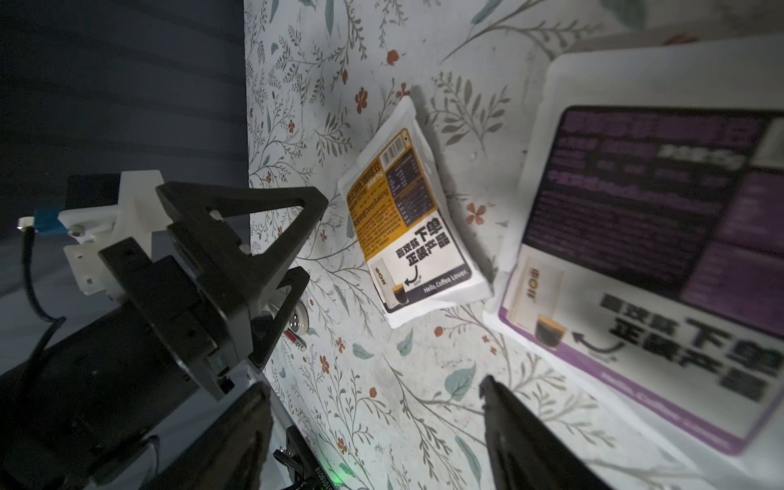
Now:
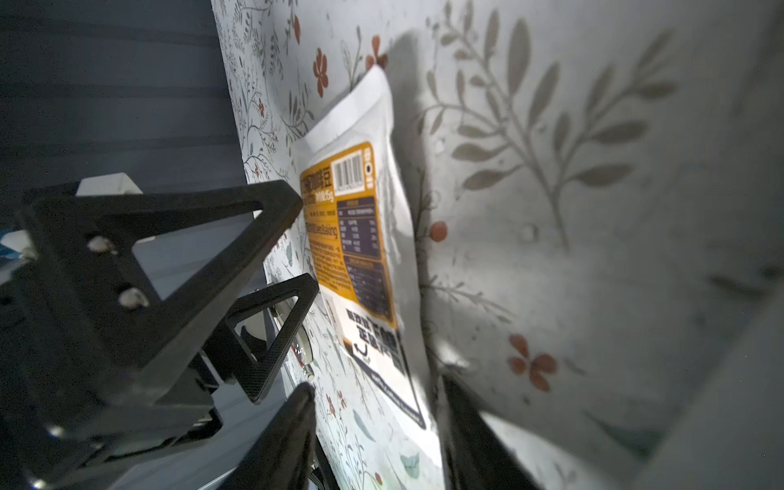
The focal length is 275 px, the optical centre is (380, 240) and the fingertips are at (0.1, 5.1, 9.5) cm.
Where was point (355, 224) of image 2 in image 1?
[401, 171]
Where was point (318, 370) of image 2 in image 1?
[314, 336]
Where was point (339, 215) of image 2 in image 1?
[388, 178]
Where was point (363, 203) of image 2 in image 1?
[405, 156]
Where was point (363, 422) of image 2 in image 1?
[362, 347]
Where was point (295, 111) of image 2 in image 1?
[331, 124]
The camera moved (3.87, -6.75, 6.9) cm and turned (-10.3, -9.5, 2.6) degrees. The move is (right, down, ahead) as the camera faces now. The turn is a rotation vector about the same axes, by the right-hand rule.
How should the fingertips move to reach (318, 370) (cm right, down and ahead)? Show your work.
In image 1: (314, 336)
Lens distortion: small
With the camera's turn undone = (314, 336) rotated by (10.3, 9.5, -2.6) degrees = (366, 283)
Disparity in y = 283 - 370 = -87 px
Pixels from centre = 283 - 240 = 43 px
Depth = (focal length × move down - pixels from centre × move ahead) / disparity = (275 × (-6.75) - 43 × 6.9) / (-87) = (-1856.25 - 296.7) / (-87) = -2152.95 / (-87) = 24.7 cm
Right of the camera ≈ -5.5 cm
Down from the camera ≈ 10.9 cm
From the fingertips = (right, down, depth) - fingertips = (-5.5, 10.9, 24.7) - (0.1, 5.1, 9.5) = (-5.6, 5.8, 15.2) cm
Between the fingers? no
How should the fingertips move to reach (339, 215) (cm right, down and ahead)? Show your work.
In image 1: (388, 178)
Lens distortion: small
With the camera's turn undone = (388, 178) rotated by (10.3, 9.5, -2.6) degrees = (432, 120)
Disparity in y = 120 - 215 = -95 px
Pixels from centre = 120 - 240 = -120 px
Depth = (focal length × move down - pixels from centre × move ahead) / disparity = (275 × (-6.75) - (-120) × 6.9) / (-95) = (-1856.25 - (-828)) / (-95) = -1028.25 / (-95) = 10.8 cm
Right of the camera = (x - centre x) × depth / focal length = (339 - 380) × 10.8 / 275 = -1.6 cm
Down from the camera = (y - centre y) × depth / focal length = (215 - 240) × 10.8 / 275 = -1.0 cm
From the fingertips = (right, down, depth) - fingertips = (-1.6, -1.0, 10.8) - (0.1, 5.1, 9.5) = (-1.7, -6.1, 1.3) cm
Between the fingers? no
